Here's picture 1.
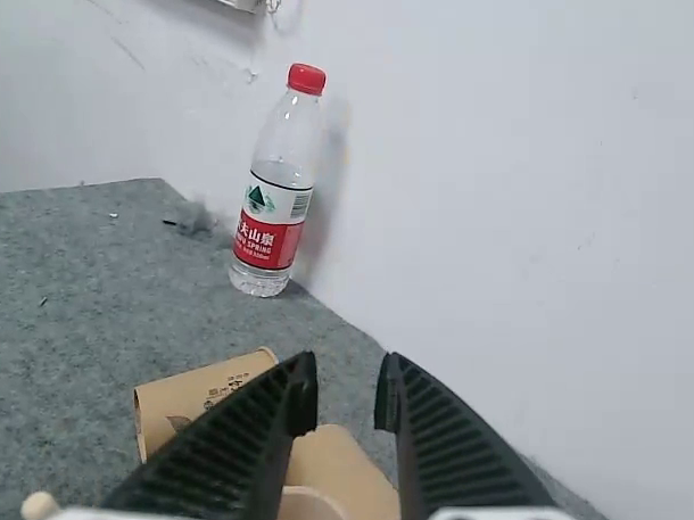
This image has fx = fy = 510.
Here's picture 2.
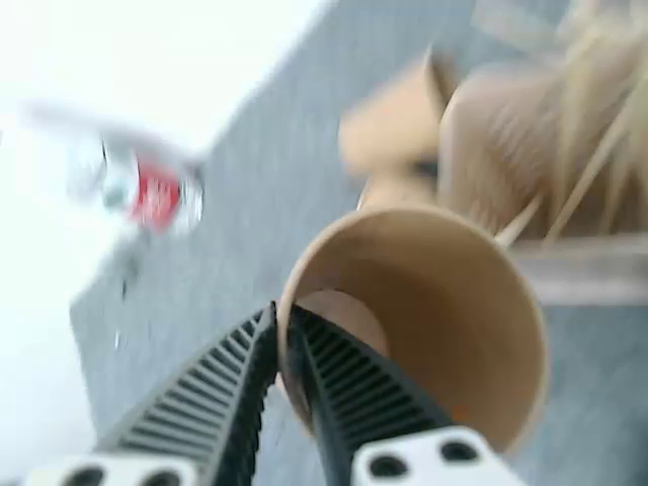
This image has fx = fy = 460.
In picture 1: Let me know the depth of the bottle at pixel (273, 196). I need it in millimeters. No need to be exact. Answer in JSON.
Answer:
{"result_mm": 507}
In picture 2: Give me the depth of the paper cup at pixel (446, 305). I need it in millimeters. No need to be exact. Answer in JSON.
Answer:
{"result_mm": 170}
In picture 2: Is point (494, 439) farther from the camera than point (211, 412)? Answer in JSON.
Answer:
{"result": true}
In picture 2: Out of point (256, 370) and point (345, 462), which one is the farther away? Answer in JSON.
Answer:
{"result": "point (256, 370)"}
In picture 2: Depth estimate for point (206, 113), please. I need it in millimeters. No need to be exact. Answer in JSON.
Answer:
{"result_mm": 553}
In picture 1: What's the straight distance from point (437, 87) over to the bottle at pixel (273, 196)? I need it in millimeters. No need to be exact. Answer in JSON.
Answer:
{"result_mm": 185}
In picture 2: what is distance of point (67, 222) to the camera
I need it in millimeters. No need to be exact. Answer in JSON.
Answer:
{"result_mm": 628}
